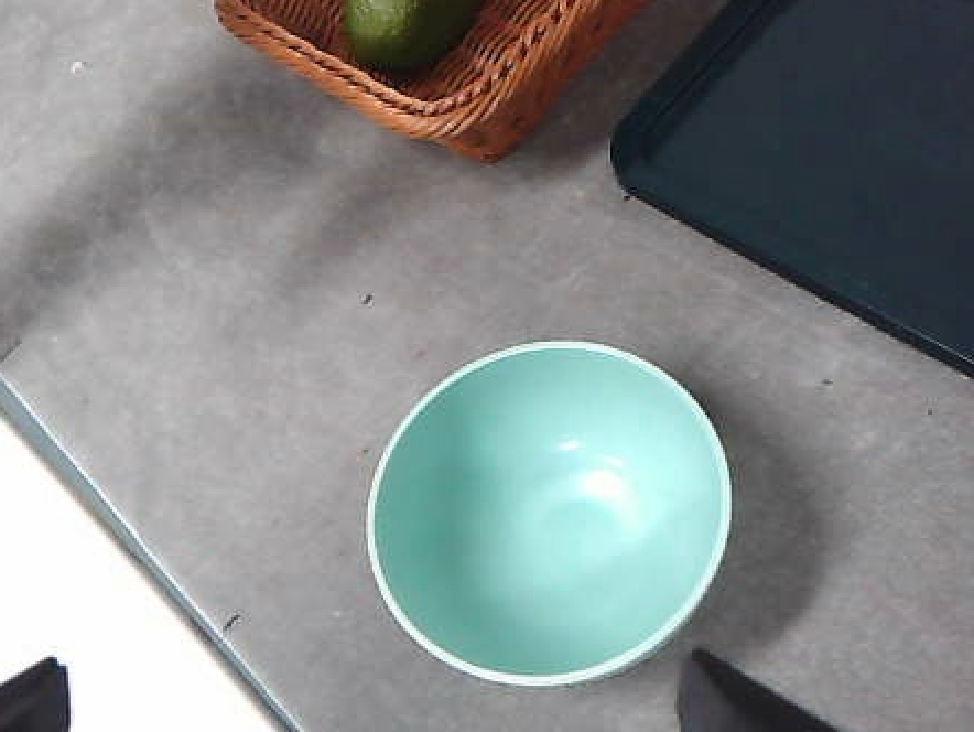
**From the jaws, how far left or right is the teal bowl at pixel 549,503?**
2.6 inches right.

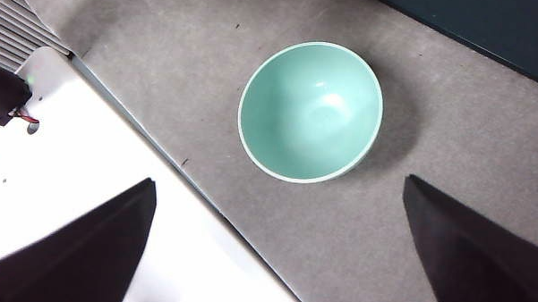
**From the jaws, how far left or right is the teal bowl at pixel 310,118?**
1.1 inches right.

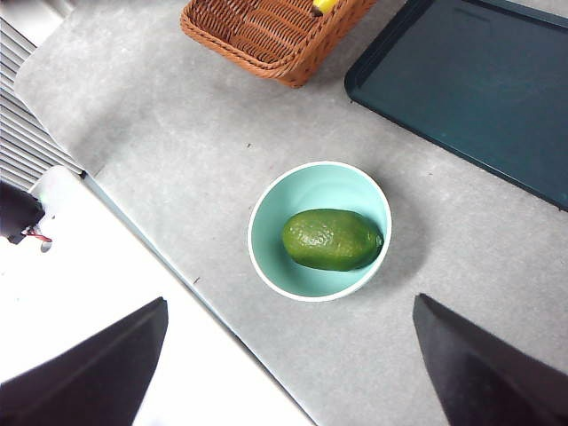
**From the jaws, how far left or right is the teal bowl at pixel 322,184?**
1.1 inches right.

